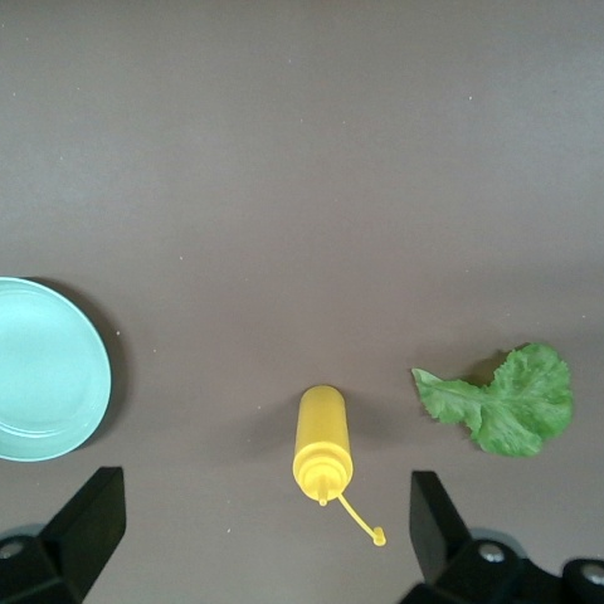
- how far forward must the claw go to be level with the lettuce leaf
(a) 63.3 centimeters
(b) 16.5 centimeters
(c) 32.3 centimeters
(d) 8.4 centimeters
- (c) 32.3 centimeters
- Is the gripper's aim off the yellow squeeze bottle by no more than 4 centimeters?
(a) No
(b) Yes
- (a) No
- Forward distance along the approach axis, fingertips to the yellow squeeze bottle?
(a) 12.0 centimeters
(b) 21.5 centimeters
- (b) 21.5 centimeters
